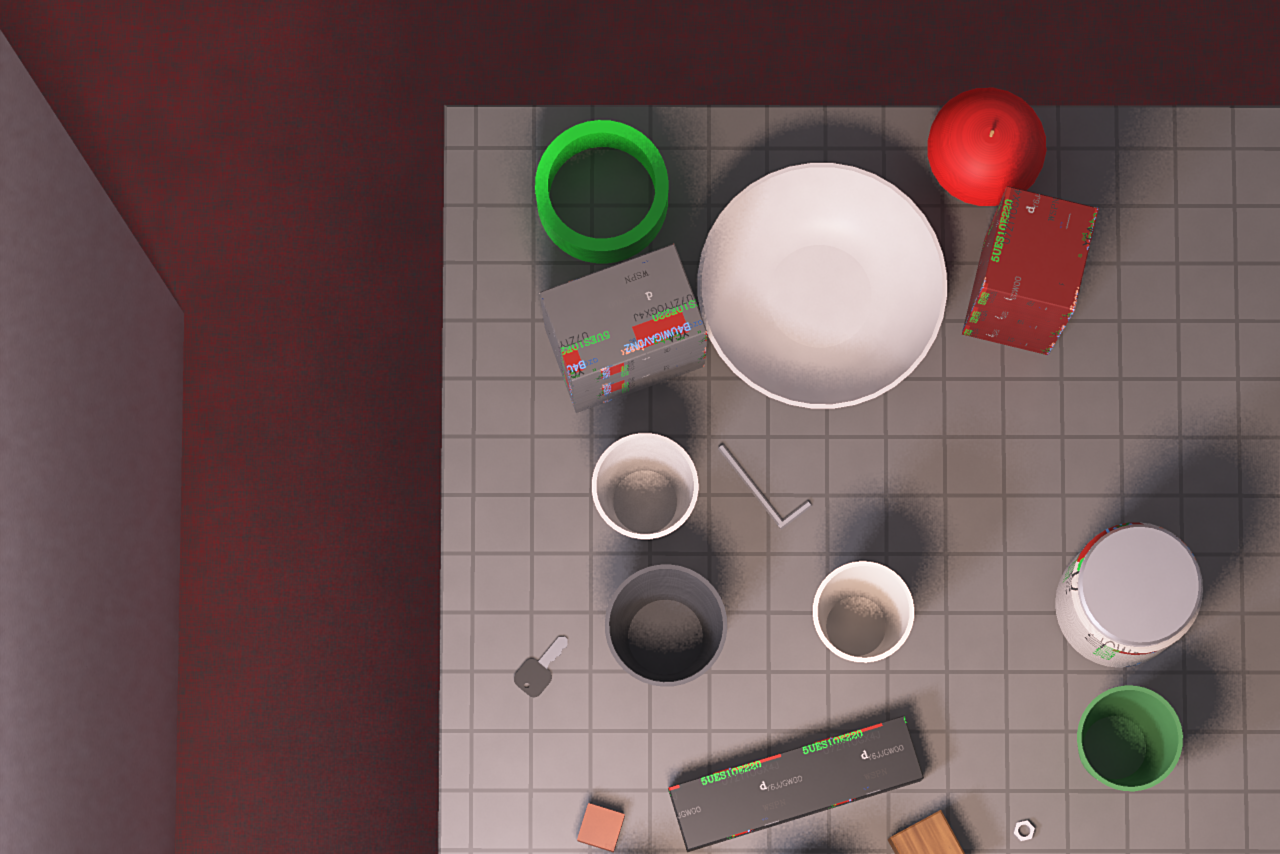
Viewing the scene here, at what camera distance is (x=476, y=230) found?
116.83 inches

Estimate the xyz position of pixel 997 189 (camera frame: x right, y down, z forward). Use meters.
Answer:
(0.250, -0.166, 2.909)

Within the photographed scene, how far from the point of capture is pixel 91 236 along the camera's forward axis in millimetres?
3261

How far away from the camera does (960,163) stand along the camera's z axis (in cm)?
290.4

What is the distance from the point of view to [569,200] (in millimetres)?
2970

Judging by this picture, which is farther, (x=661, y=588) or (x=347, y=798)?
(x=347, y=798)

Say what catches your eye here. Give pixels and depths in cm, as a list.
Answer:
- cup (666, 625): 292.3 cm

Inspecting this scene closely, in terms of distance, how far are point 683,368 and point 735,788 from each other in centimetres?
29.7

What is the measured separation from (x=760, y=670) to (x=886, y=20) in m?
1.180

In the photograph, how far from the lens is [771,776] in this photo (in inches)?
113.13

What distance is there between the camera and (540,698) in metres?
2.919

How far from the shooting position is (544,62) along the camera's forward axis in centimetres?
394.7

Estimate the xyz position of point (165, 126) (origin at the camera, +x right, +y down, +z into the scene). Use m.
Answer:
(-0.449, -0.284, 3.939)

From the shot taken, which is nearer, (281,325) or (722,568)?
(722,568)

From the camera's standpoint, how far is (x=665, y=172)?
292.4 cm

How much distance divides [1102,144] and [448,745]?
632 millimetres

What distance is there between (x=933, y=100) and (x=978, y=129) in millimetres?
1047

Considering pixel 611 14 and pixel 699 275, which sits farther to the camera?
pixel 611 14
